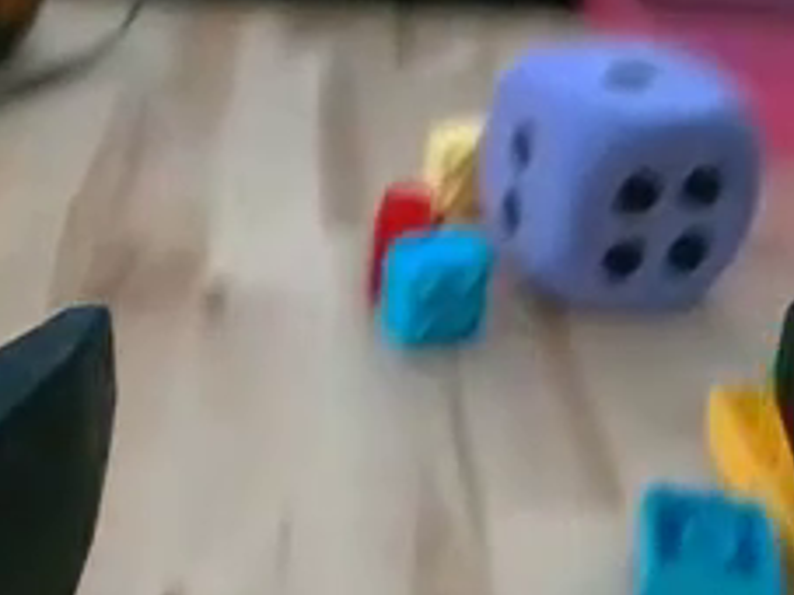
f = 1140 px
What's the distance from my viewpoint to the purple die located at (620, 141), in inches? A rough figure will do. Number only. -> 15
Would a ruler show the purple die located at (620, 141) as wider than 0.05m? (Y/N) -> Y
